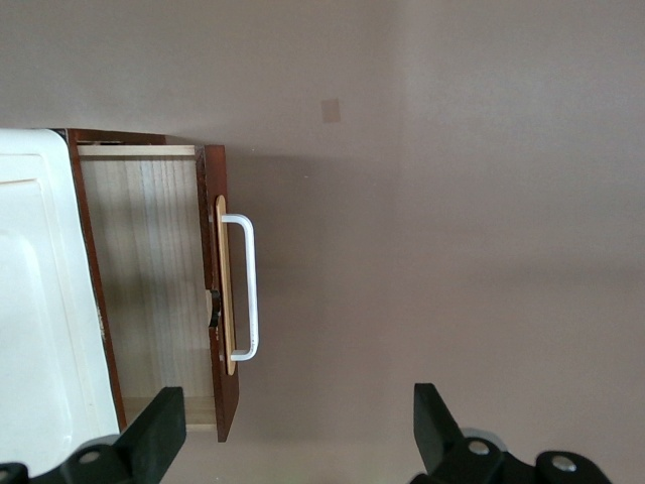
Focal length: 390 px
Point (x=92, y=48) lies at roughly 0.513 m from the camera.
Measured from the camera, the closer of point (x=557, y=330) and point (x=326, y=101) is point (x=326, y=101).
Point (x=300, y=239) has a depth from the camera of 0.576 m.
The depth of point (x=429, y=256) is 0.580 m.
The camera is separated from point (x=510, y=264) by 0.581 m.
